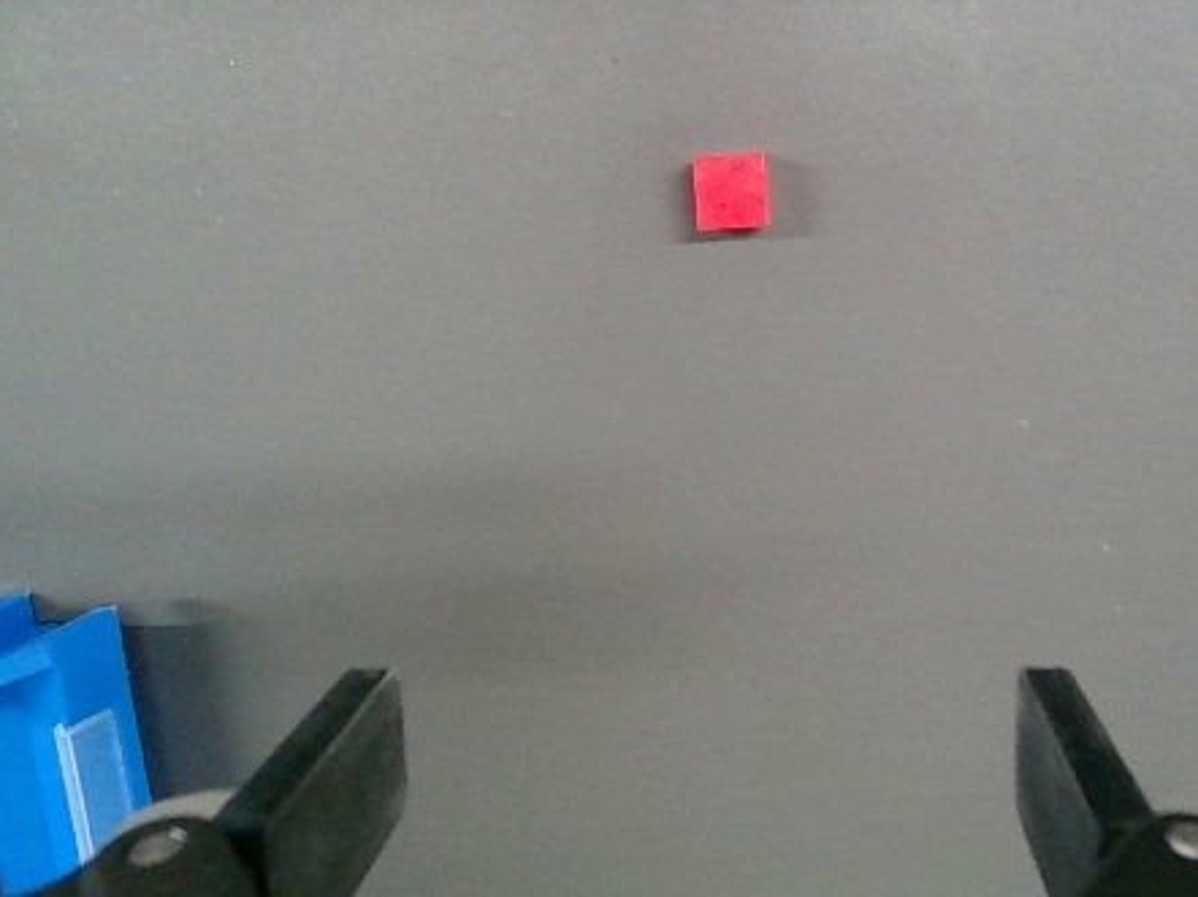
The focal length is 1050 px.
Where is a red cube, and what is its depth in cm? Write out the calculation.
Location: (730, 182)
Edges: (729, 156), (735, 232)
Apparent size = √((735 − 729)² + (232 − 156)²) = 76 px
Actual size ≈ 3.8 cm
Depth = focal length × actual size / apparent size = 1050 × 3.8 / 76 = 52.5 cm
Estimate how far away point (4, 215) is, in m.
0.548
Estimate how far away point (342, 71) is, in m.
0.536
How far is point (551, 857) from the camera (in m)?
0.614
